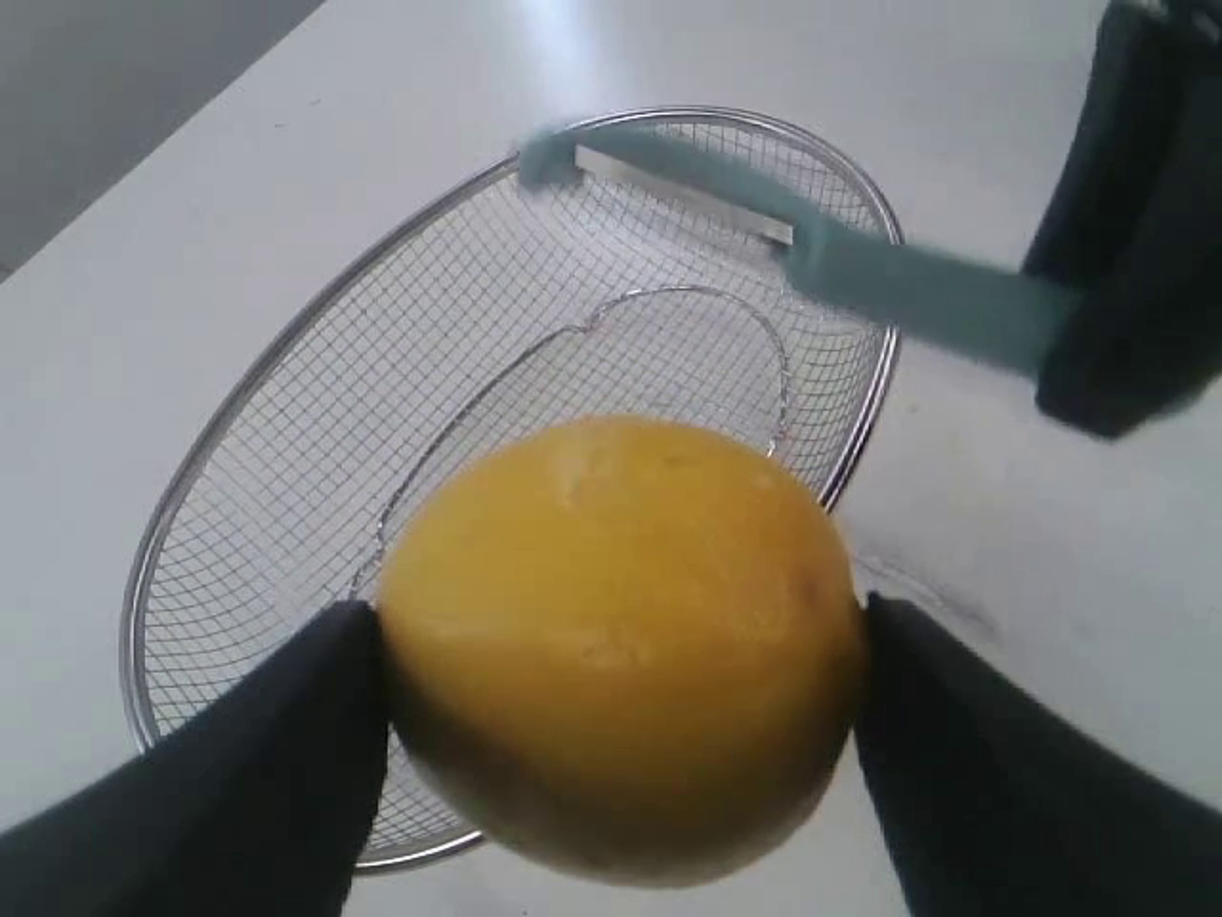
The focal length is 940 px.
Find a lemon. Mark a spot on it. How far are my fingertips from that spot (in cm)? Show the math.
Where the fingertips would meet: pixel (620, 667), depth ≈ 12.0 cm
Lemon: pixel (621, 640), depth ≈ 9.4 cm
Forward = object depth - fingertip depth = 9.4 - 12.0 = -2.6 cm
Right of the fingertips ≈ 0.0 cm
Down from the fingertips ≈ -0.9 cm
Total distance = √(forward² + right² + down²) = √((-2.6)² + 0.0² + (-0.9)²) = 2.8 cm
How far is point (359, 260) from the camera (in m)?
0.390
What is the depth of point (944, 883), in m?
0.093
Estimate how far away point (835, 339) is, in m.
0.362
